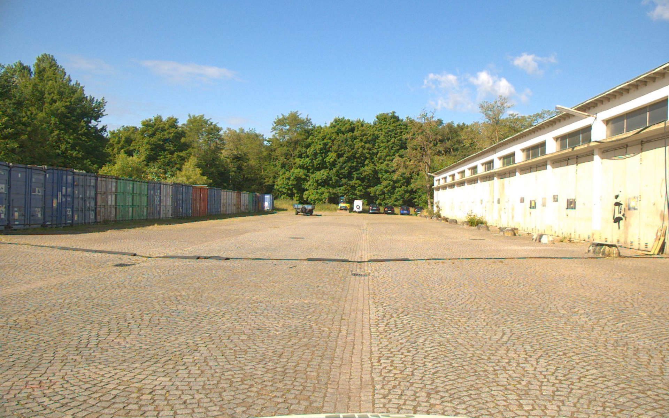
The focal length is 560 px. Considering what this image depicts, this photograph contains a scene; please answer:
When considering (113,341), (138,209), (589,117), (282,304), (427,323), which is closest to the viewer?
(113,341)

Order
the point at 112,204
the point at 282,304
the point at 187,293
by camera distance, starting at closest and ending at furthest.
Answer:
the point at 282,304, the point at 187,293, the point at 112,204

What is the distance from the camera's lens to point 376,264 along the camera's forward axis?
50.4ft

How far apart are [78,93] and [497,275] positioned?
59449mm

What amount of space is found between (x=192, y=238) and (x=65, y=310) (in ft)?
52.4

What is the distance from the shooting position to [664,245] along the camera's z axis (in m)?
17.9

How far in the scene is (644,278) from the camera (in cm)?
1173

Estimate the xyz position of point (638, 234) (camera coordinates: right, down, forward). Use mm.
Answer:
(10495, 961, 19760)

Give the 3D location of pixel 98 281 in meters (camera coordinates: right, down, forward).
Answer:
(-4.75, 1.42, 11.07)

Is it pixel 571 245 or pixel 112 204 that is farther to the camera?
pixel 112 204

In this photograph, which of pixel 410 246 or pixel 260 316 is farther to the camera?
pixel 410 246

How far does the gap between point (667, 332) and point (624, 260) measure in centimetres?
982

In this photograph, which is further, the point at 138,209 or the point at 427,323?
the point at 138,209

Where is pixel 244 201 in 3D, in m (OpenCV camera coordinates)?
(-11.71, -0.50, 68.79)

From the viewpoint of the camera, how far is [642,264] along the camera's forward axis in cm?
1453

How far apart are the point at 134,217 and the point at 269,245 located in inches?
667

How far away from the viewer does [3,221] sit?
21.6 m

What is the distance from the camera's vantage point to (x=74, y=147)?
210 ft

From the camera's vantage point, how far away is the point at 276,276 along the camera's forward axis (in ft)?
40.2

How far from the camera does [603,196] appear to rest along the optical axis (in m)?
22.8

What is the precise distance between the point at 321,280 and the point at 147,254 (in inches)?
290

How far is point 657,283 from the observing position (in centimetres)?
1098

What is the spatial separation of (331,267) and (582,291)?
6412 mm
